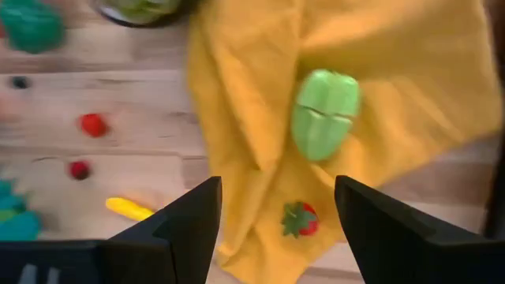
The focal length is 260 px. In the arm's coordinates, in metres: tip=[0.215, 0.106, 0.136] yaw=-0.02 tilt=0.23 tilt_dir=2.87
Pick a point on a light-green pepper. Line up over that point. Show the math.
Light-green pepper: at (325, 102)
Going straight down, the gripper lands at: (300, 121)
Offset right in the picture ~ 0.021 m
Offset up in the picture ~ 0.017 m
Picture right, in the arm's axes = (cos(yaw), sin(yaw)) = (cos(-0.02), sin(-0.02)) = (1.000, -0.020)
Picture up, in the arm's axes = (-sin(yaw), cos(yaw)) = (0.020, 1.000)
Move = offset right * picture right + offset up * picture up = 0.021 * (1.000, -0.020) + 0.017 * (0.020, 1.000) = (0.021, 0.017) m
Target = tip + move = (0.215, 0.106) + (0.021, 0.017) = (0.236, 0.123) m
Length of the move = sqrt(0.021**2 + 0.017**2) = 0.027 m
Lined up already (within 0.02 m)? 0.027 >= 0.02, so no
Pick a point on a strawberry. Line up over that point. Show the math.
Strawberry: at (300, 219)
Going straight down, the gripper lands at: (300, 121)
Offset right in the picture ~ 0.005 m
Offset up in the picture ~ -0.098 m
Picture right, in the arm's axes = (cos(yaw), sin(yaw)) = (cos(-0.02), sin(-0.02)) = (1.000, -0.020)
Picture up, in the arm's axes = (-sin(yaw), cos(yaw)) = (0.020, 1.000)
Move = offset right * picture right + offset up * picture up = 0.005 * (1.000, -0.020) + (-0.098) * (0.020, 1.000) = (0.003, -0.098) m
Target = tip + move = (0.215, 0.106) + (0.003, -0.098) = (0.218, 0.008) m
Length of the move = sqrt(0.003**2 + (-0.098)**2) = 0.098 m
Lined up already (within 0.02 m)? 0.098 >= 0.02, so no
